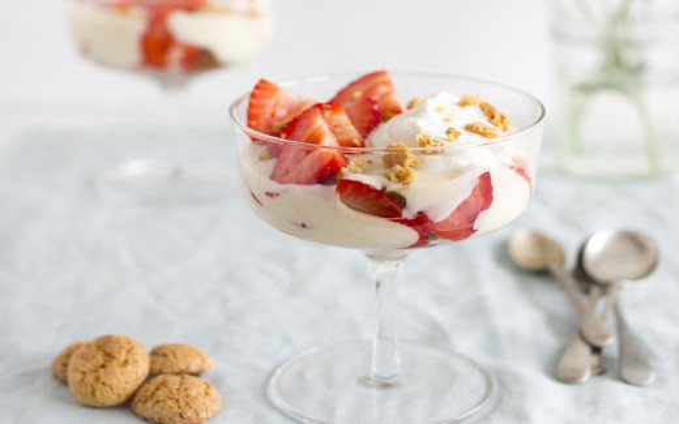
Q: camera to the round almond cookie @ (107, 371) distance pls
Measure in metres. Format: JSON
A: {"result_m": 0.460}
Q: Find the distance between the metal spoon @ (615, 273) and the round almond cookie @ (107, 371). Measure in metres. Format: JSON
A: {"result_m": 0.216}
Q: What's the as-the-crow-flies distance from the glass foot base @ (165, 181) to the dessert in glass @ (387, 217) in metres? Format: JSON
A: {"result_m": 0.340}
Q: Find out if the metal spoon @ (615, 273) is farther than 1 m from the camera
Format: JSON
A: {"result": false}
